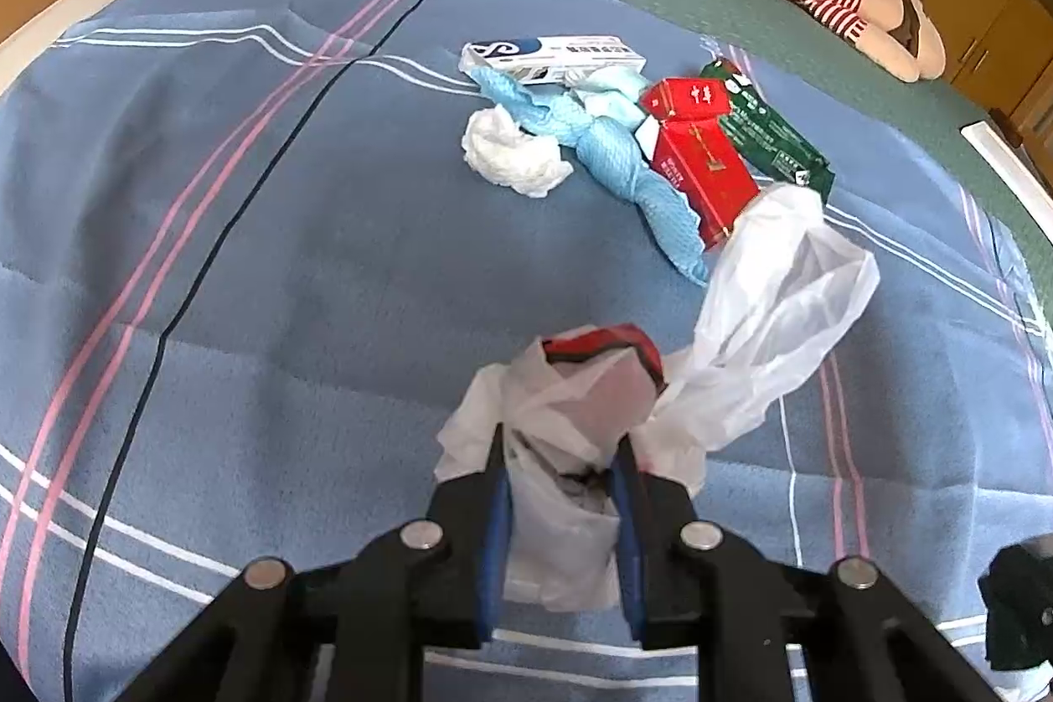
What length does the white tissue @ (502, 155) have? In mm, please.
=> 58 mm
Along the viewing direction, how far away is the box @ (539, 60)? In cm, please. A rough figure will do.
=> 32 cm
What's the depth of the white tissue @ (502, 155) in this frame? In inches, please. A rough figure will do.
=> 10 in
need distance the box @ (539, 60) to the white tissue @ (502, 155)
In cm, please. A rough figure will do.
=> 11 cm
